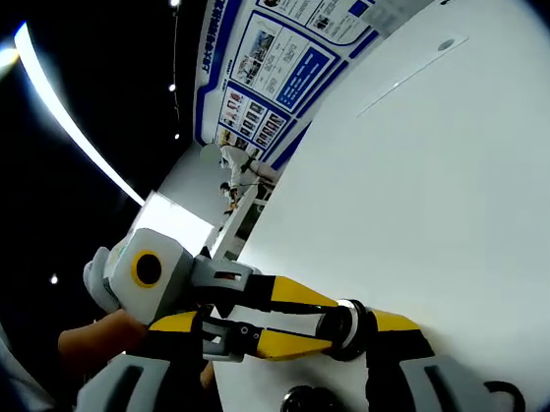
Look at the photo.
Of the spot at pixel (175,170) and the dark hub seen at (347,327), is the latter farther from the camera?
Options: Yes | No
No
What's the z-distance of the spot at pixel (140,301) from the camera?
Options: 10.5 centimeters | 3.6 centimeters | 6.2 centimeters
10.5 centimeters
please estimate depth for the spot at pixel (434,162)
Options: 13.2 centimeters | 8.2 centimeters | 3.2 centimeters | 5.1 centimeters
13.2 centimeters
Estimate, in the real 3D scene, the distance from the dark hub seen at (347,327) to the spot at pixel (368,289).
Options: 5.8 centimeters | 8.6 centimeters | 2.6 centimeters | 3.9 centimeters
3.9 centimeters
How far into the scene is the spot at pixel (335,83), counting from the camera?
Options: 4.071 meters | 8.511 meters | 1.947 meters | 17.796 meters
1.947 meters
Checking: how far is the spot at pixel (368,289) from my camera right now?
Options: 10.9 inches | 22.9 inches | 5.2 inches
5.2 inches
